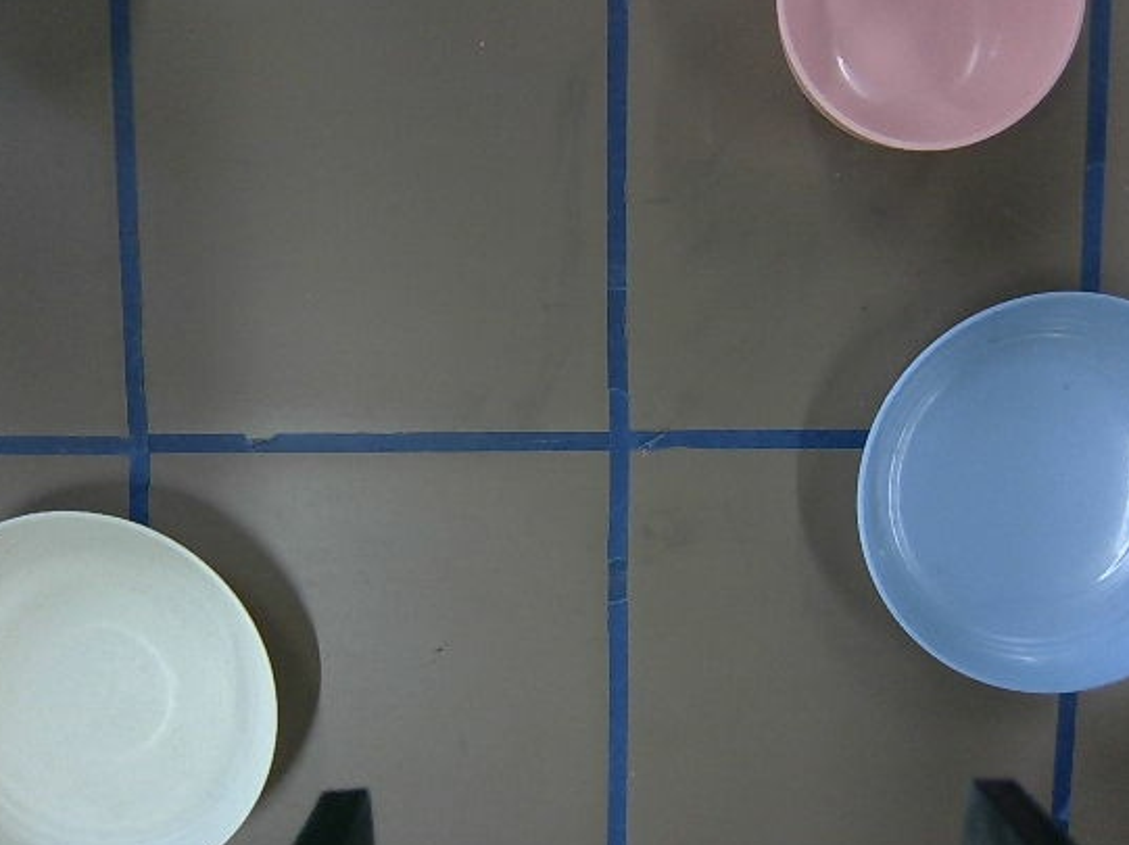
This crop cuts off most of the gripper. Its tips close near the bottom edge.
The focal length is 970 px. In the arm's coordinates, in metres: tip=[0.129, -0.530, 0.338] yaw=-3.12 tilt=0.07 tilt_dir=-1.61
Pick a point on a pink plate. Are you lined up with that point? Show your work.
Pink plate: at (917, 51)
Going straight down, the gripper lands at: (614, 538)
Error right in the image ~ 0.152 m
Error up in the image ~ 0.237 m
Image right, in the arm's axes = (cos(yaw), sin(yaw)) = (cos(-3.12), sin(-3.12)) = (-1.000, -0.022)
Image up, in the arm's axes = (-sin(yaw), cos(yaw)) = (0.022, -1.000)
Move = error right * image right + error up * image up = 0.152 * (-1.000, -0.022) + 0.237 * (0.022, -1.000) = (-0.147, -0.240) m
Target = tip + move = (0.129, -0.530) + (-0.147, -0.240) = (-0.018, -0.770) m
Length of the move = sqrt((-0.147)**2 + (-0.240)**2) = 0.281 m
Lined up (within 0.02 m)? 0.281 >= 0.02, so no
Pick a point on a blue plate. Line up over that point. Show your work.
Blue plate: at (1057, 503)
Going straight down, the gripper lands at: (614, 538)
Error right in the image ~ 0.228 m
Error up in the image ~ 0.013 m
Image right, in the arm's axes = (cos(yaw), sin(yaw)) = (cos(-3.12), sin(-3.12)) = (-1.000, -0.022)
Image up, in the arm's axes = (-sin(yaw), cos(yaw)) = (0.022, -1.000)
Move = error right * image right + error up * image up = 0.228 * (-1.000, -0.022) + 0.013 * (0.022, -1.000) = (-0.228, -0.018) m
Target = tip + move = (0.129, -0.530) + (-0.228, -0.018) = (-0.099, -0.548) m
Length of the move = sqrt((-0.228)**2 + (-0.018)**2) = 0.229 m
Lined up before the move (within 0.02 m)? 0.229 >= 0.02, so no
